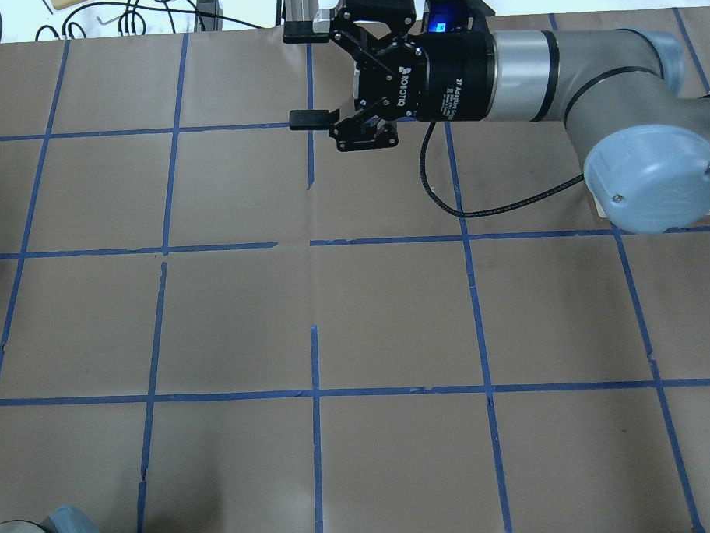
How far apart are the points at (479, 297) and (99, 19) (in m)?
1.020
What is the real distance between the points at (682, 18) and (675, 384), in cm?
71.6
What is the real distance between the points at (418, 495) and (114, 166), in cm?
72.4
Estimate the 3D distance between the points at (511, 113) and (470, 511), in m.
0.521
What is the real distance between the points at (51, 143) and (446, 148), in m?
0.709
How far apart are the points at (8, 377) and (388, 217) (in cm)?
64.1
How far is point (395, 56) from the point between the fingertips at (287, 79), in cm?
9.7
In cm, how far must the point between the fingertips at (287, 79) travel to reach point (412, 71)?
10.9
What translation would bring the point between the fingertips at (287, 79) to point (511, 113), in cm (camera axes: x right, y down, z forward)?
19.1, 3.6, -2.3
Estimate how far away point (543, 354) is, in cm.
79.2
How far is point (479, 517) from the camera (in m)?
0.706
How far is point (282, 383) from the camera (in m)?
0.792
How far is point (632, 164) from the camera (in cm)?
36.0
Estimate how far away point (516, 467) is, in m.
0.731
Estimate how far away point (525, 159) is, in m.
0.925
